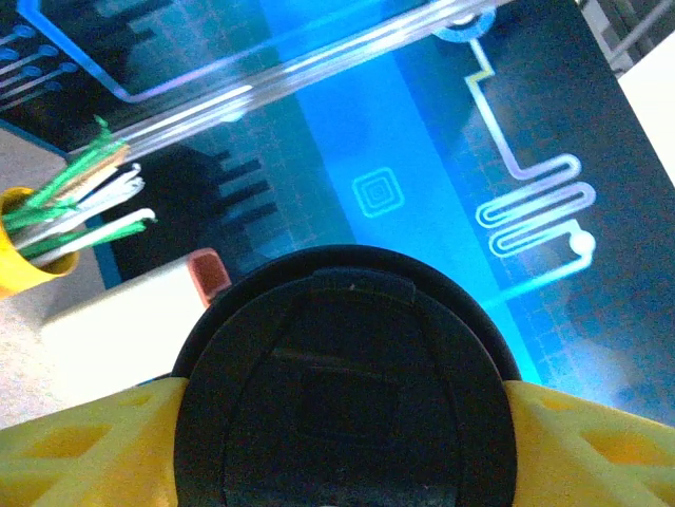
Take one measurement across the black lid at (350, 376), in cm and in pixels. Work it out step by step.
Physical span ≈ 7.3 cm
Edges: (187, 377), (517, 375)
Span in pixels = sqrt((517 - 187)^2 + (377 - 375)^2) = 330 px
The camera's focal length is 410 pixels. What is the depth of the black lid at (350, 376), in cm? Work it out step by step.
Distance = focal length * physical span / span in pixels = 410 * 7.3 / 330 = 9.1 cm
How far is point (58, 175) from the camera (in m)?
0.407
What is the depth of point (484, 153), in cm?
70.6
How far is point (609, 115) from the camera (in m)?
0.693
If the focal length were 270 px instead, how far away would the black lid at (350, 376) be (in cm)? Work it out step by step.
Distance = focal length * physical span / span in pixels = 270 * 7.3 / 330 = 6.0 cm
